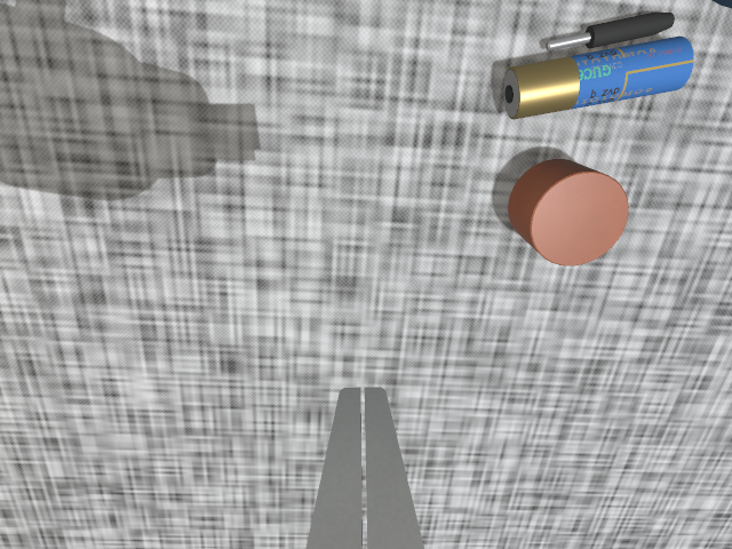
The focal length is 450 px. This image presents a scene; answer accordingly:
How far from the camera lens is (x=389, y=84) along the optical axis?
0.647 ft

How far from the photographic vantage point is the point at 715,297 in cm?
24.9

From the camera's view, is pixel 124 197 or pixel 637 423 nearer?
pixel 124 197

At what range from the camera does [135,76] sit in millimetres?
192

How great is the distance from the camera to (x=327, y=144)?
0.21 meters

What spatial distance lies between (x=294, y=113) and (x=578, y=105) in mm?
121

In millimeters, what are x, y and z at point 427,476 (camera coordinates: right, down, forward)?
(40, 133, 296)

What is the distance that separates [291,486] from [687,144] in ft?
0.97

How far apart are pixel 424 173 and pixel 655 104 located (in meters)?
0.11

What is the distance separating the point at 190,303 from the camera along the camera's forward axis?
0.778 ft

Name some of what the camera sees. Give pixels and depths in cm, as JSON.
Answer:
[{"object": "cylinder", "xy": [567, 211], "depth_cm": 19.2}, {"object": "battery", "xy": [597, 77], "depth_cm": 18.0}, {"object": "plug", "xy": [617, 31], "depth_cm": 18.4}]

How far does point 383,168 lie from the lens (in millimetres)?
212

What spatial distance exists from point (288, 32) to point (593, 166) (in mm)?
152

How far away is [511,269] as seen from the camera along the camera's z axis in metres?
0.24

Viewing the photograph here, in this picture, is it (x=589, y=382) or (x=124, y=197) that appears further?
(x=589, y=382)

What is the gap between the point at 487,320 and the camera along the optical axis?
0.817ft

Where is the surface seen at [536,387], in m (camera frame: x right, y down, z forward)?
(0.102, 0.067, 0.269)

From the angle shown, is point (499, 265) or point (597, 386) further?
point (597, 386)
